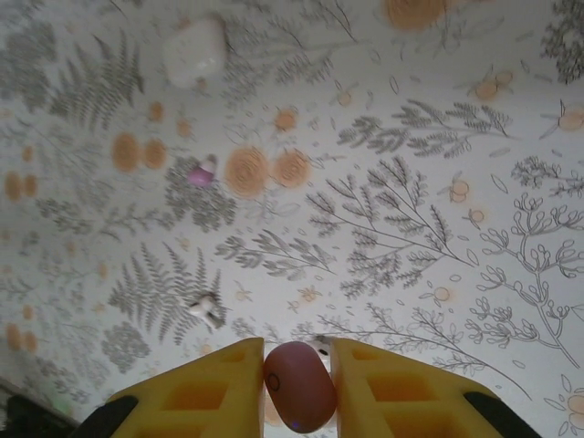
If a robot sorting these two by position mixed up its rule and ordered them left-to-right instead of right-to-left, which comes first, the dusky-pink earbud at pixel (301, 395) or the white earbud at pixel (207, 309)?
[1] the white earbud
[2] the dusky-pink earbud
1
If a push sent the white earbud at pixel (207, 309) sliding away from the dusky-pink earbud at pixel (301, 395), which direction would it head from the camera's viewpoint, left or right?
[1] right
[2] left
2
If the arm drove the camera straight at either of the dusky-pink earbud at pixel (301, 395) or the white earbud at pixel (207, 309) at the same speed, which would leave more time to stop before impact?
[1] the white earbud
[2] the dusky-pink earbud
1
